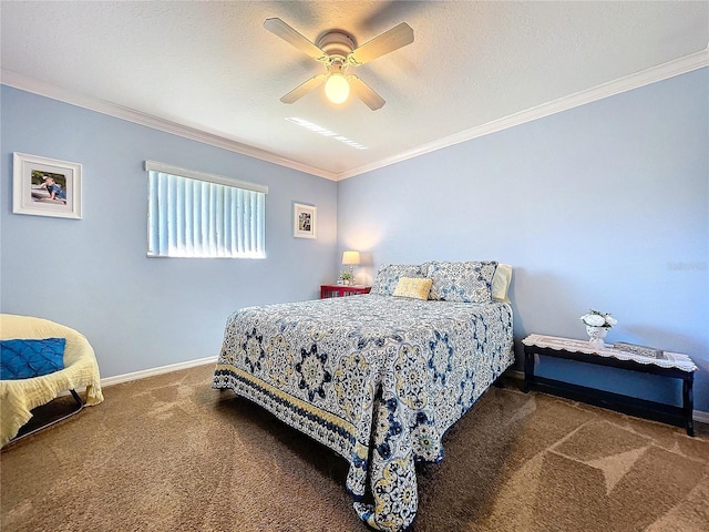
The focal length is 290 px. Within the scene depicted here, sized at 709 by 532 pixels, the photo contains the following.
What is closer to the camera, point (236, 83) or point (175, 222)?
point (236, 83)

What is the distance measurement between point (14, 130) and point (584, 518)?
4.38 metres

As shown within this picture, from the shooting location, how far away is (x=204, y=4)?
163 cm

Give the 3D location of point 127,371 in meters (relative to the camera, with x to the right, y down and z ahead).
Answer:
(-2.17, 1.01, 2.77)

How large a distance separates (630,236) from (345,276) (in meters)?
3.18

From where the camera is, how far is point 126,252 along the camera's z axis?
110 inches

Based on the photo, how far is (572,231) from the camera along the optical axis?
8.62ft

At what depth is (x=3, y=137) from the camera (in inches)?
87.9

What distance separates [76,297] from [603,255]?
15.0ft

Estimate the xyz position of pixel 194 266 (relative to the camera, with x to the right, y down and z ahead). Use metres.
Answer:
(-1.80, 0.01, 3.25)

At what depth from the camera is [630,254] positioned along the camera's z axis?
234cm

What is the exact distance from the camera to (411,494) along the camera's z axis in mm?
1196

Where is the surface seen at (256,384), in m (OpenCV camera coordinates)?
(-0.69, 0.83, 2.04)

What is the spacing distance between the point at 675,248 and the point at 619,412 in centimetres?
130

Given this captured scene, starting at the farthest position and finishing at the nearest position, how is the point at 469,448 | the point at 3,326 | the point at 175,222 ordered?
the point at 175,222
the point at 3,326
the point at 469,448

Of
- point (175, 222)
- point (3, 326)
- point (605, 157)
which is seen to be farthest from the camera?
point (175, 222)

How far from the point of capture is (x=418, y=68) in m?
2.17

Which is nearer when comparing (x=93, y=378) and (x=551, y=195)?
(x=93, y=378)

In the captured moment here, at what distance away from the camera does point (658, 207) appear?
224cm

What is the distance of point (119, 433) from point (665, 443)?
11.3 feet

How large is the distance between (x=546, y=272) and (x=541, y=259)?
0.42 feet

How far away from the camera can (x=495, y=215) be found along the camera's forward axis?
122 inches
